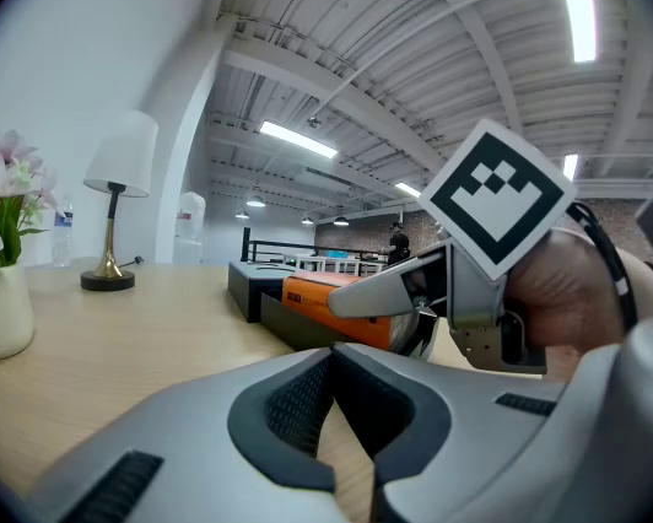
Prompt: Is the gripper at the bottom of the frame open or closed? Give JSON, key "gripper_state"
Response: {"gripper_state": "open"}

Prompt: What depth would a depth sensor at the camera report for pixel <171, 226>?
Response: ~117.4 centimetres

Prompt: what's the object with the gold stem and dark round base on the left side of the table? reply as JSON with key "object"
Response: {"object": "table lamp"}

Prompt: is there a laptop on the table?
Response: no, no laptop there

